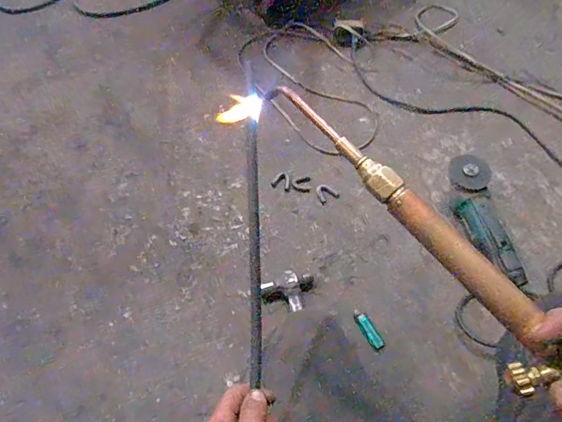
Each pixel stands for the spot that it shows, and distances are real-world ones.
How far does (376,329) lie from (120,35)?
3.801 ft

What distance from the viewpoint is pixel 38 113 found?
3.752ft

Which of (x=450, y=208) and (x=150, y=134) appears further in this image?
(x=150, y=134)

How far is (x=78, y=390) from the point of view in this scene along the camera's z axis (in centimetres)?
77.8

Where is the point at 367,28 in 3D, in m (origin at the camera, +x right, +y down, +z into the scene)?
(0.251, -0.527, 1.174)

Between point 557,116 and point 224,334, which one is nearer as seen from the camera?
point 224,334

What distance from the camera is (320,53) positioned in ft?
3.88

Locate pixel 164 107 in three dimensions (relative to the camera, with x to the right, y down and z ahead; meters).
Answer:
(-0.322, -0.287, 1.123)

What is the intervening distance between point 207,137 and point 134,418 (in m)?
0.65

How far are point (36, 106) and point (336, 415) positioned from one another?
114.3 centimetres

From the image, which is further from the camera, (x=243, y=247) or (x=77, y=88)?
(x=77, y=88)

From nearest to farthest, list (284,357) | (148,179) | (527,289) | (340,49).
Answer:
(284,357)
(527,289)
(148,179)
(340,49)

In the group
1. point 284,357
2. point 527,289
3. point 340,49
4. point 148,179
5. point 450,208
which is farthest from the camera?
point 340,49

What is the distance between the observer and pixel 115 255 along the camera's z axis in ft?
2.98

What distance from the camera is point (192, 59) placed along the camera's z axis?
118.6cm

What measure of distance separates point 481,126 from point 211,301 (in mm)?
787

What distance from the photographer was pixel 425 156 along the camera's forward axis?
987 mm

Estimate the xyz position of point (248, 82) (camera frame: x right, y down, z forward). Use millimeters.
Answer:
(-91, -365, 1153)

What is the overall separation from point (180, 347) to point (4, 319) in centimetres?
38.5

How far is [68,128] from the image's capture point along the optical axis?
1105 mm

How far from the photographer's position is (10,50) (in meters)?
1.31

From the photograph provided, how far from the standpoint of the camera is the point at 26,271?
0.92 m

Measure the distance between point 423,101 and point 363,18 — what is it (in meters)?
0.30
